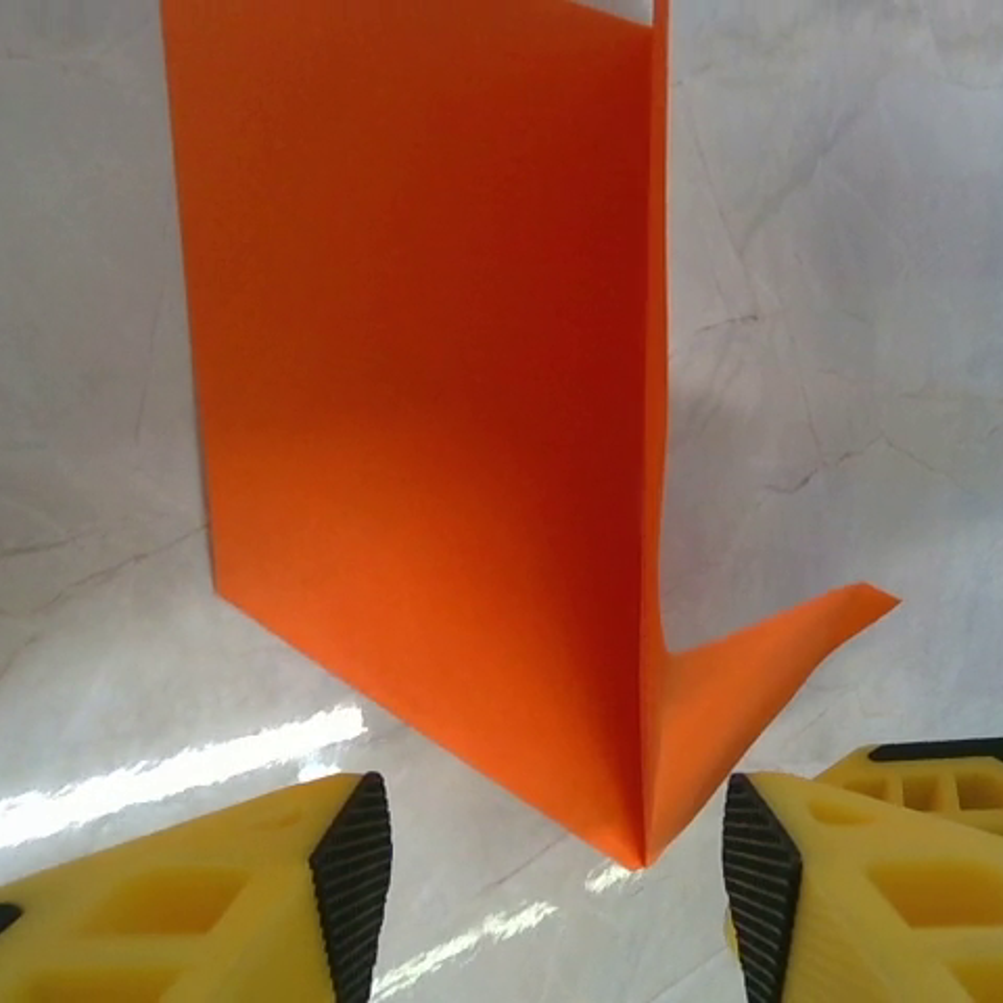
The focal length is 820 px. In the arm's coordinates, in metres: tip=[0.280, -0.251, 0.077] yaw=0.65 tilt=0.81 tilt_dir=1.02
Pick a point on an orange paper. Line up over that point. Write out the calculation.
Orange paper: at (423, 187)
Going straight down, the gripper lands at: (300, 670)
Offset right in the picture ≈ 0.025 m
Offset up in the picture ≈ 0.078 m
Picture right, in the arm's axes = (cos(yaw), sin(yaw)) = (cos(0.65), sin(0.65)) = (0.796, 0.605)
Picture up, in the arm's axes = (-sin(yaw), cos(yaw)) = (-0.605, 0.796)
Move = offset right × picture right + offset up × picture up = 0.025 × (0.796, 0.605) + 0.078 × (-0.605, 0.796) = (-0.027, 0.077) m
New position = tip + move = (0.280, -0.251) + (-0.027, 0.077) = (0.253, -0.174) m
Distance to move = √((-0.027)² + 0.077²) = 0.082 m
Lined up already (within 0.02 m)? 0.082 ≥ 0.02, so no
